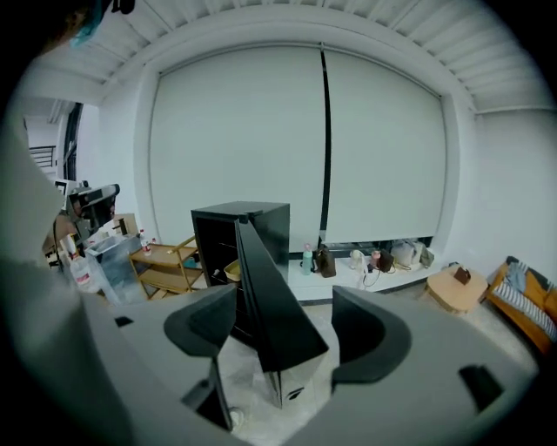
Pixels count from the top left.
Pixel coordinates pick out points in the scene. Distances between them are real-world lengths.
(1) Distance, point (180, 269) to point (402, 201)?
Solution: 2.326 meters
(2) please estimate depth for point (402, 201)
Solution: 1.075 meters
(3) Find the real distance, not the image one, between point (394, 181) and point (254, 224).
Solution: 1.388 meters
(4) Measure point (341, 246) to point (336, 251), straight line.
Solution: 0.103 meters
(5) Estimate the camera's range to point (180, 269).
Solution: 1.039 meters
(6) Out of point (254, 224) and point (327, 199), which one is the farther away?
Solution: point (327, 199)
